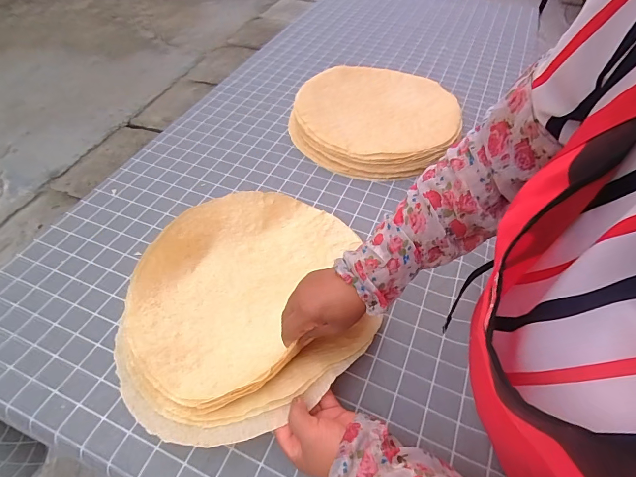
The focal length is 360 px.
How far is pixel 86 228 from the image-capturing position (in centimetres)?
64.5

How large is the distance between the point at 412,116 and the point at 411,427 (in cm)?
63.1

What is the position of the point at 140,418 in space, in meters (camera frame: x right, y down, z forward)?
(-0.215, 0.218, 0.440)

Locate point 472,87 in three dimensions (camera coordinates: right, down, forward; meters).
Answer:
(0.424, -0.414, 0.993)

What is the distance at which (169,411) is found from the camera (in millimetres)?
441

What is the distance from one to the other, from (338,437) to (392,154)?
0.519m

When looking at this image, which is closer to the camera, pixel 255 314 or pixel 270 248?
pixel 255 314

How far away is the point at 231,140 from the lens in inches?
31.91

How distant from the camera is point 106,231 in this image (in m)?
0.641

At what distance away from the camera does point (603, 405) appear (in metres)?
0.192

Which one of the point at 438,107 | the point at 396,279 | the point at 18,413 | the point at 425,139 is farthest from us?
the point at 438,107

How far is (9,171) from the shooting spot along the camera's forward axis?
72.92 inches

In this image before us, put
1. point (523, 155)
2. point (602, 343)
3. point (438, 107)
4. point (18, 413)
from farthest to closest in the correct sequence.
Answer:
point (438, 107), point (18, 413), point (523, 155), point (602, 343)

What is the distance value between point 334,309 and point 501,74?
3.238 ft

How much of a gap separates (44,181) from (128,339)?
68.95 inches

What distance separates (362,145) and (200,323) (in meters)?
0.452

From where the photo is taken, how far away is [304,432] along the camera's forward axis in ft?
1.200

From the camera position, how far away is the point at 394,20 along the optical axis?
1.285 m

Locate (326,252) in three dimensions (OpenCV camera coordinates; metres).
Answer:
(0.015, 0.022, 0.600)

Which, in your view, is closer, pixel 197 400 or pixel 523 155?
pixel 523 155

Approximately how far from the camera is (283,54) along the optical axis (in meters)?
1.091

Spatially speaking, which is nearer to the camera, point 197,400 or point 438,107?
point 197,400

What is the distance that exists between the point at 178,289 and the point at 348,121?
1.633 ft
